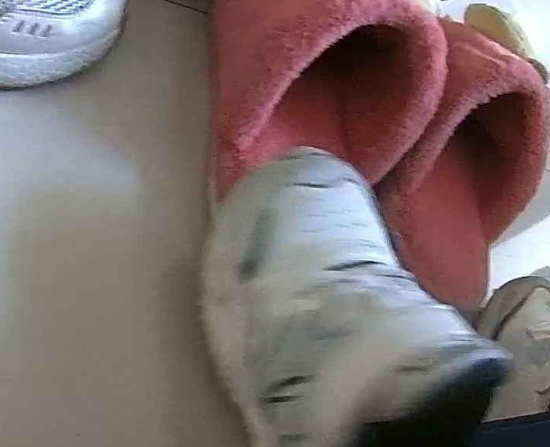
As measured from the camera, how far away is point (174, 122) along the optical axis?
10.71 inches

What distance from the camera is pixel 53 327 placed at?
20.0 centimetres

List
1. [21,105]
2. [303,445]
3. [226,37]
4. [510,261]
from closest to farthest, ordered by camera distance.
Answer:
[303,445], [21,105], [226,37], [510,261]

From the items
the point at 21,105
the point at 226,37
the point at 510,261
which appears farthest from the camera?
the point at 510,261

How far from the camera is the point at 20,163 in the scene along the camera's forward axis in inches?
8.78

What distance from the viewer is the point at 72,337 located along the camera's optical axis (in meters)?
0.20

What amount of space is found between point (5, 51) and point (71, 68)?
0.03 metres

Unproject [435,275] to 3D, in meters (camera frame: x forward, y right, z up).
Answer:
(0.276, 0.079, -0.024)

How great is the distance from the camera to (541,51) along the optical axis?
60.5cm

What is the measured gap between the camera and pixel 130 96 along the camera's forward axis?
0.27 m

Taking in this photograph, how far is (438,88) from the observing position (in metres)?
0.27

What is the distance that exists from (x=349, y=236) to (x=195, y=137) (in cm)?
10.6

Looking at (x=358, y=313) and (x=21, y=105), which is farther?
(x=21, y=105)

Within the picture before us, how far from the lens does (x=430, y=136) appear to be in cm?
28.3

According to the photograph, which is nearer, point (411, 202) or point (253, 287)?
point (253, 287)

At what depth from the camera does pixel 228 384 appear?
21.3 centimetres

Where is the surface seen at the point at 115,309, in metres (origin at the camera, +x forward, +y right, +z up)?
(0.216, -0.062, -0.032)

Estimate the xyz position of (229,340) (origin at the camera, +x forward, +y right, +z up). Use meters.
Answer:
(0.206, -0.017, -0.042)

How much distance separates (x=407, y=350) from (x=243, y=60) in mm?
149

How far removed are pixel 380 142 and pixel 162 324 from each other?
13.6 centimetres

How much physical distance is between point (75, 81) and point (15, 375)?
5.53 inches

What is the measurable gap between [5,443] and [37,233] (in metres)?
0.08

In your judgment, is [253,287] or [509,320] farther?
[509,320]
